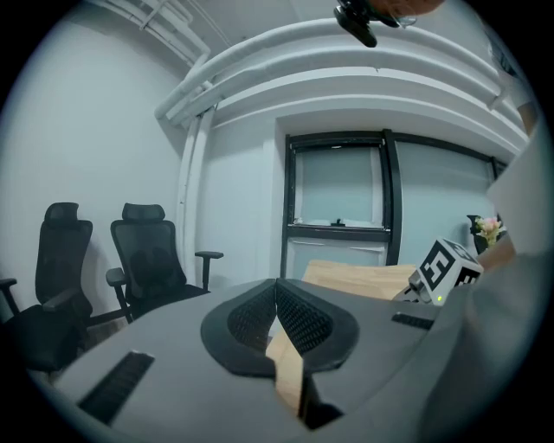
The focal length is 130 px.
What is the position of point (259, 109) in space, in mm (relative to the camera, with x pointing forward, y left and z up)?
(981, 151, 1007)

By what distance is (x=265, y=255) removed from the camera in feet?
2.98

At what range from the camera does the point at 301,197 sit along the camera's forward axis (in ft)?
3.91

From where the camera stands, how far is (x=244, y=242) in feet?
3.31

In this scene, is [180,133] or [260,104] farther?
[180,133]

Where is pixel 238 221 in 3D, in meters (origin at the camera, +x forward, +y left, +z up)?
(1.031, 0.302, -0.014)

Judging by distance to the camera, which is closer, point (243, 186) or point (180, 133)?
point (243, 186)

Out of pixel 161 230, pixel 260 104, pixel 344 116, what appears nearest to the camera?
pixel 344 116

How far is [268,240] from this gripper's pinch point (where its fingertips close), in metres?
0.80

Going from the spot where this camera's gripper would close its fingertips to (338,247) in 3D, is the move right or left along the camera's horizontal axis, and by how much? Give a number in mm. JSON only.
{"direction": "right", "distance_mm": 529}

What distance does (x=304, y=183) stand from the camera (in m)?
1.19

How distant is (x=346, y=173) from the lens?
103.5cm

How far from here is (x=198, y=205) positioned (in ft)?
4.03

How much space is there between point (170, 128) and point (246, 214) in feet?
4.38

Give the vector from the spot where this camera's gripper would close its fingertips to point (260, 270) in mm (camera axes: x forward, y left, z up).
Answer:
(816, 124, -326)

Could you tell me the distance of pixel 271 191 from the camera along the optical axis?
0.90 metres

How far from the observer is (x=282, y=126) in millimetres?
1015

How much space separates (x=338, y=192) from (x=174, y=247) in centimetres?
148.9

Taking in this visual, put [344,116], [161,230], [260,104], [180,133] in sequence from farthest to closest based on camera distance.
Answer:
[180,133]
[260,104]
[161,230]
[344,116]

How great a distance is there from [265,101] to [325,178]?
2.917ft

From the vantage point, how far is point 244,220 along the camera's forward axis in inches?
39.73

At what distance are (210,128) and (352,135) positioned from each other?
1.45 m

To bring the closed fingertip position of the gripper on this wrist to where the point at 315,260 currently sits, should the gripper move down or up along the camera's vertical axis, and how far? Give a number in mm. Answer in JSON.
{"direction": "down", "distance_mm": 201}

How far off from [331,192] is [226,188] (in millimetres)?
930

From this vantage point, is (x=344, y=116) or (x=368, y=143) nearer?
(x=344, y=116)

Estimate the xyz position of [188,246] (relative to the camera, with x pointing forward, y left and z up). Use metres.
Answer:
(0.953, 0.725, -0.223)

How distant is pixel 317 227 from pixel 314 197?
0.27 m
